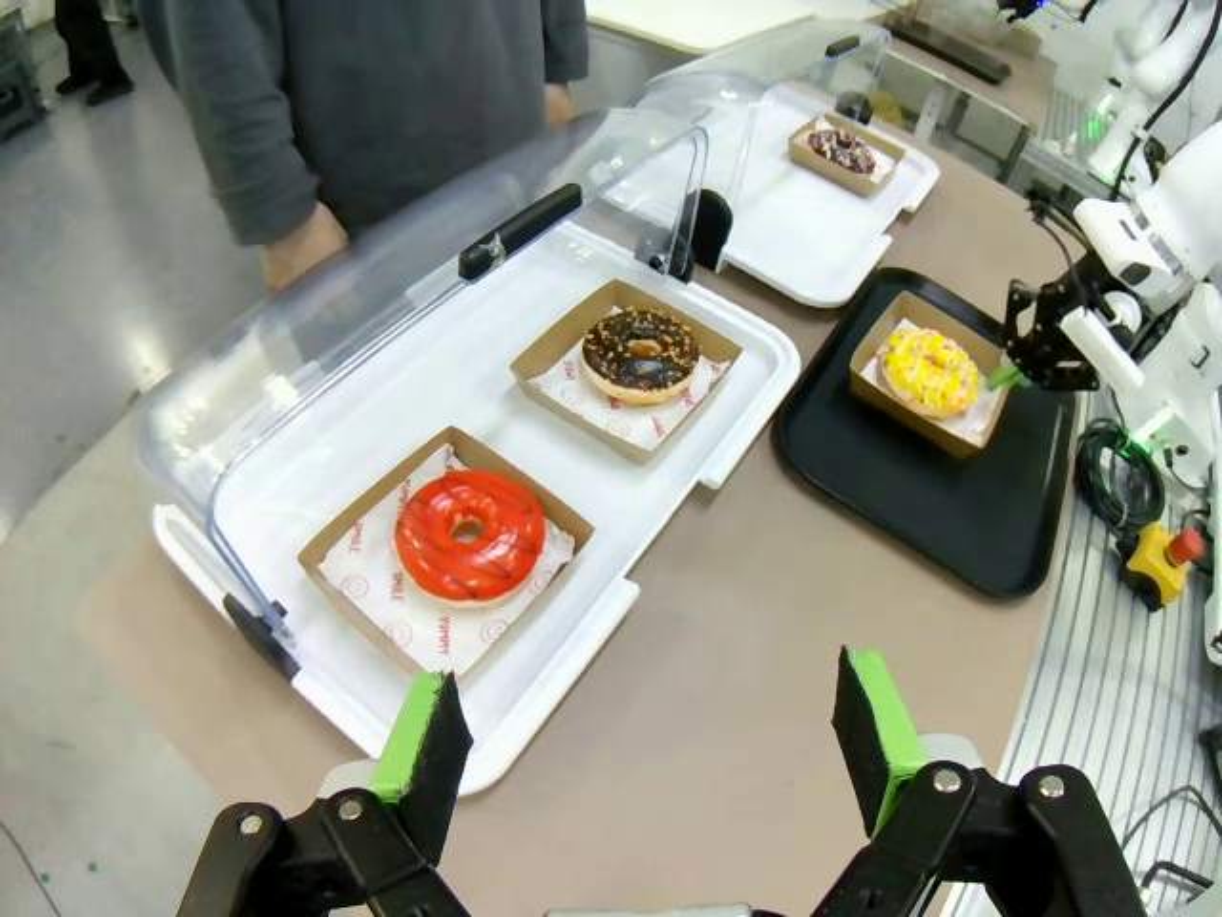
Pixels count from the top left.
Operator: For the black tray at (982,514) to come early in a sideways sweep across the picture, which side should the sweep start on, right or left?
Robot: right
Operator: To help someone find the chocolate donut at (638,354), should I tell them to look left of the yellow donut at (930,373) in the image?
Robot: yes
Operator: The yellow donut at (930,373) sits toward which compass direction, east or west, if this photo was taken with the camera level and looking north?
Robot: east
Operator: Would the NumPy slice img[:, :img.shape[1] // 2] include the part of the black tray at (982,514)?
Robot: no
